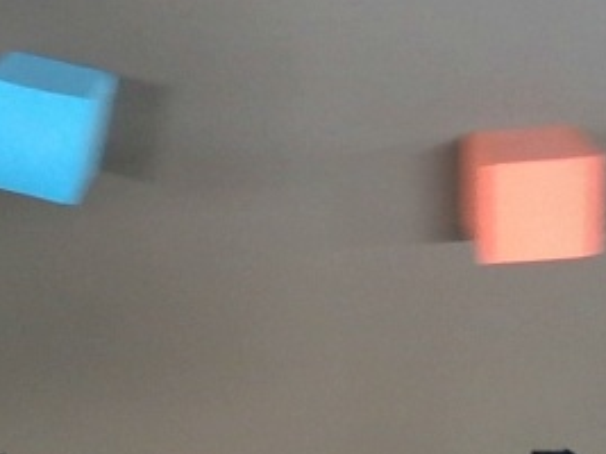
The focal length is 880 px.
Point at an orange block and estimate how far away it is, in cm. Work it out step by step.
Location: (534, 182)
Opposite edges: (534, 128), (534, 259)
Span in pixels = 259 − 128 = 131 px
True span ≈ 7.7 cm
Depth = focal length × true span / span in pixels = 880 × 7.7 / 131 = 51.7 cm
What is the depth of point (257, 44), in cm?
50.7
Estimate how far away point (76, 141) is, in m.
0.456
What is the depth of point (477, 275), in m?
0.559
